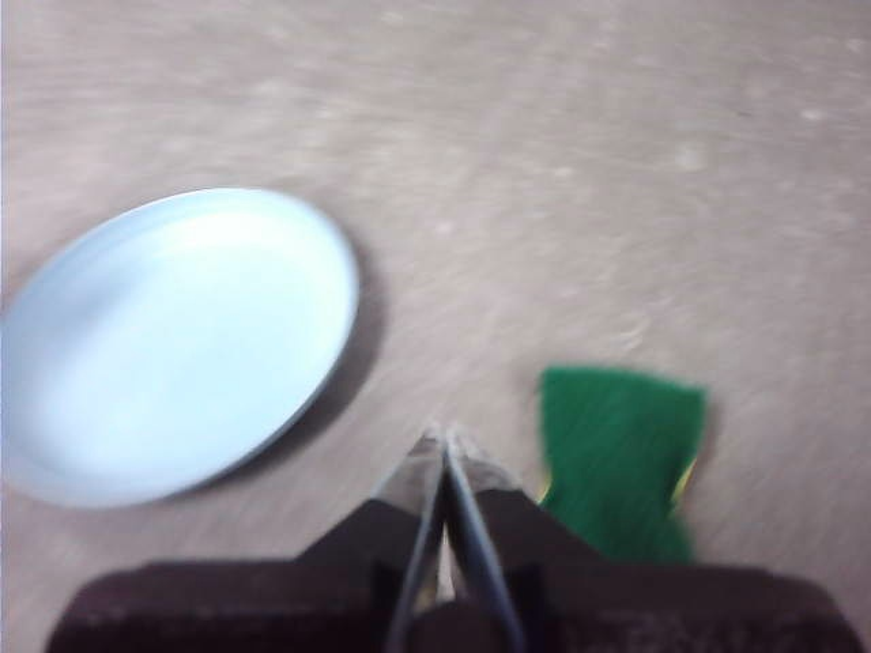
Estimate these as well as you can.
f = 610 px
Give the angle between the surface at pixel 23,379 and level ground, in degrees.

~34 deg

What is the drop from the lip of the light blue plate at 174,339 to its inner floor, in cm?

~1.9 cm

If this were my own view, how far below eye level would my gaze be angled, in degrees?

~54 deg

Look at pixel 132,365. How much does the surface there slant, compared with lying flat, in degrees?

~1 deg

